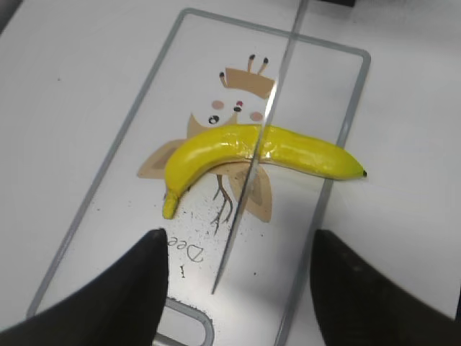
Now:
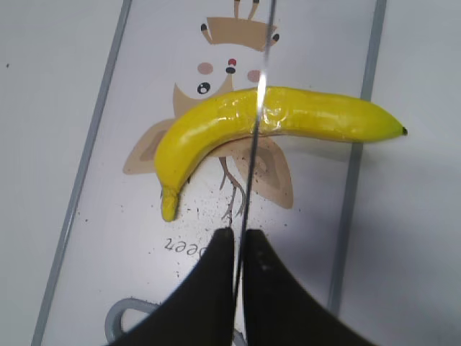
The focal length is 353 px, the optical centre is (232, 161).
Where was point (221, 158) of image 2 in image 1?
[218, 175]
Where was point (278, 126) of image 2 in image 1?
[267, 155]
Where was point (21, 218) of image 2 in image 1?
[44, 201]
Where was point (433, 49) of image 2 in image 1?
[396, 118]
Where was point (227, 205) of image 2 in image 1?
[217, 213]
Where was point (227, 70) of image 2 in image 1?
[235, 109]
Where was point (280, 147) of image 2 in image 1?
[267, 173]
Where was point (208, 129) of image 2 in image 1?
[212, 149]
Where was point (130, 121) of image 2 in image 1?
[149, 135]
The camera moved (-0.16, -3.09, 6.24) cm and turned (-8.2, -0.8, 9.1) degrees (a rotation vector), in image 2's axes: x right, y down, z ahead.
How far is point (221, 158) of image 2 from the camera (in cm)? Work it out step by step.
In image 1: (218, 175)
Lens distortion: small
Without the rotation = (218, 175) rotated by (8.2, 0.8, -9.1) degrees = (221, 126)
Shift in y = 126 - 158 = -32 px
Pixels from centre = 126 - 161 = -35 px
Depth = (focal length × move down - pixels from centre × move ahead) / shift = (353 × (-3.09) - (-35) × 6.24) / (-32) = (-1090.77 - (-218.4)) / (-32) = -872.37 / (-32) = 27.3 cm
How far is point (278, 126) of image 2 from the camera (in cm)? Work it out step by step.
In image 1: (267, 155)
Lens distortion: small
Without the rotation = (267, 155) rotated by (8.2, 0.8, -9.1) degrees = (267, 98)
Shift in y = 98 - 126 = -28 px
Pixels from centre = 98 - 161 = -63 px
Depth = (focal length × move down - pixels from centre × move ahead) / shift = (353 × (-3.09) - (-63) × 6.24) / (-28) = (-1090.77 - (-393.12)) / (-28) = -697.65 / (-28) = 24.9 cm
